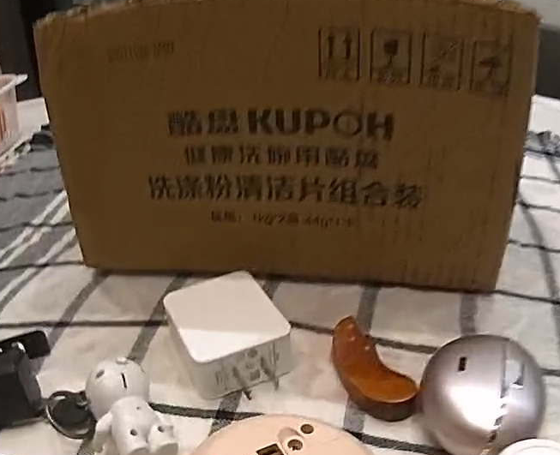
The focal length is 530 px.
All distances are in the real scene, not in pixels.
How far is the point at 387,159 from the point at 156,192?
114 mm

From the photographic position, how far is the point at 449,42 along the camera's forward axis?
0.208 meters

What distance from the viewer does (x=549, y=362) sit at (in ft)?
0.739

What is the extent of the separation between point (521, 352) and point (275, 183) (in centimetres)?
13.5

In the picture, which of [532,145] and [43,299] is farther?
[532,145]

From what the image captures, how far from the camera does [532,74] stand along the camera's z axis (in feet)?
0.683

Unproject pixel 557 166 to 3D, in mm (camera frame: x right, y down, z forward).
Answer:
(255, -73, 448)

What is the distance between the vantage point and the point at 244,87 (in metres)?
0.233

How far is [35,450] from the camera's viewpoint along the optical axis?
0.629ft

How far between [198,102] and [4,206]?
0.879ft

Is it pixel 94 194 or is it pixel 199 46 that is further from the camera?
pixel 94 194

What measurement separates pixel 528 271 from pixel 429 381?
0.463ft

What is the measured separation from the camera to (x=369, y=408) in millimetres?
202

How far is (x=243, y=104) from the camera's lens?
0.777 ft

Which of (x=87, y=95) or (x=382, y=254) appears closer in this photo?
(x=87, y=95)

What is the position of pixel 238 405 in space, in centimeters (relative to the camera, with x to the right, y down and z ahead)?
(-1.7, 7.4, 21.0)

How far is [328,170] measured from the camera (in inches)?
9.72

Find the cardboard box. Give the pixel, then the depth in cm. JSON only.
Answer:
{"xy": [289, 146], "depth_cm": 24.4}
